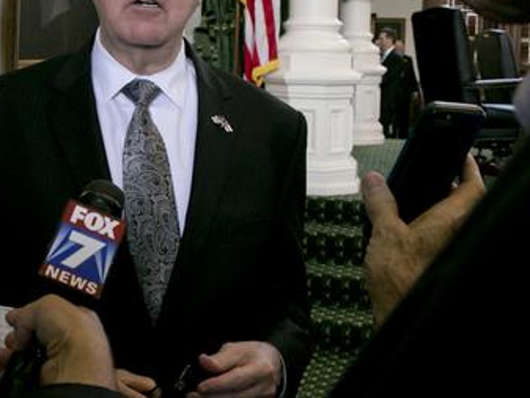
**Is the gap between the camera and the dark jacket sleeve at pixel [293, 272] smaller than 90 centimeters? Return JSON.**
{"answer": false}

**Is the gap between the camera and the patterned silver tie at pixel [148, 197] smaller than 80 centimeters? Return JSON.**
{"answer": false}

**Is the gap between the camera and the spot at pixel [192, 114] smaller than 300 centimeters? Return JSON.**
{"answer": true}

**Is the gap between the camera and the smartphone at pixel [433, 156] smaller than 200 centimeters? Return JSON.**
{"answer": true}

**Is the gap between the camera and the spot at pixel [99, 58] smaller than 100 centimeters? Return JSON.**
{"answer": false}

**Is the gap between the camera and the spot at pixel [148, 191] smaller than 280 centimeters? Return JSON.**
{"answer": true}

